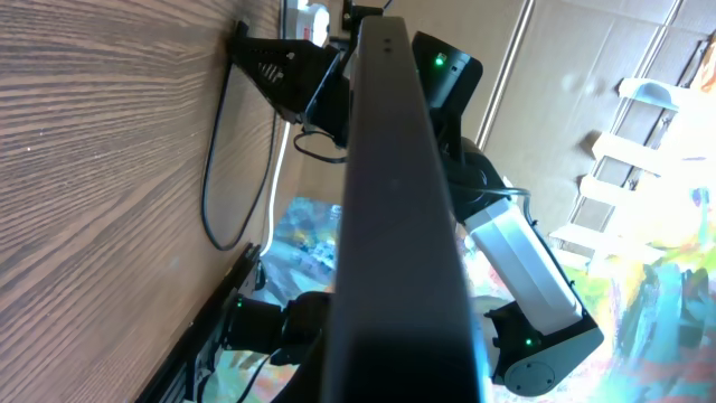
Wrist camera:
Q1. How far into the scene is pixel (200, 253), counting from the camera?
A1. Approx. 39.7 cm

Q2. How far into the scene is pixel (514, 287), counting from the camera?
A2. Approx. 39.3 cm

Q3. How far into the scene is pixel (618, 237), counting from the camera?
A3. Approx. 100.9 cm

